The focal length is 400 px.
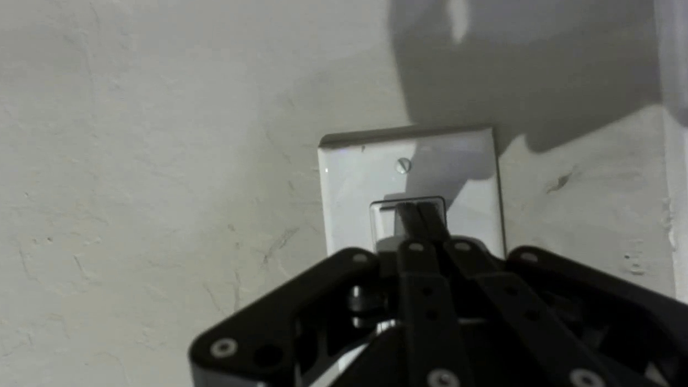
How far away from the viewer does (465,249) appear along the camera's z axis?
5.03 inches

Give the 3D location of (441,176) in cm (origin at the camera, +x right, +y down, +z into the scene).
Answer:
(4.3, -0.8, 17.9)

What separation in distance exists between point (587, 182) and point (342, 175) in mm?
106

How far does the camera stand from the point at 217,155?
21.1 cm

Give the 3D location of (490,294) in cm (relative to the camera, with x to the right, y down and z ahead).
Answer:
(3.6, 2.5, 9.8)

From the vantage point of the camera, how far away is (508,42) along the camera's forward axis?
0.180 meters

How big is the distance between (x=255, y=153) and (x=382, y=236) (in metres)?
0.078

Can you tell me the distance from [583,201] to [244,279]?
0.163 meters

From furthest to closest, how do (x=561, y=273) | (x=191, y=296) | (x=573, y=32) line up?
(x=191, y=296) > (x=573, y=32) > (x=561, y=273)

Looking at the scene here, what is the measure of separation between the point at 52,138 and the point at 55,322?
10.6 cm

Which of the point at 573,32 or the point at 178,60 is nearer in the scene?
the point at 573,32

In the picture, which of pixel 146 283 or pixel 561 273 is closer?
pixel 561 273

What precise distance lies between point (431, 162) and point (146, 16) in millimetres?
172

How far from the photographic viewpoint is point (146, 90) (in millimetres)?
220

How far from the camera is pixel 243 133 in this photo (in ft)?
0.683

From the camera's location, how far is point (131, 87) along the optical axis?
222mm

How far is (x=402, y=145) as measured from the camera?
0.599 ft

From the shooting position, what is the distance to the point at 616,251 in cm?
17.0

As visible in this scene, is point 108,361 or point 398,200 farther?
point 108,361

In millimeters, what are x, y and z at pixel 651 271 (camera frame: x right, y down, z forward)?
(128, 33, 167)

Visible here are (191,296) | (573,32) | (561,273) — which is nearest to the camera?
(561,273)

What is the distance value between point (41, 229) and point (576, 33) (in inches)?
11.60

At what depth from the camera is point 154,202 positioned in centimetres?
21.9
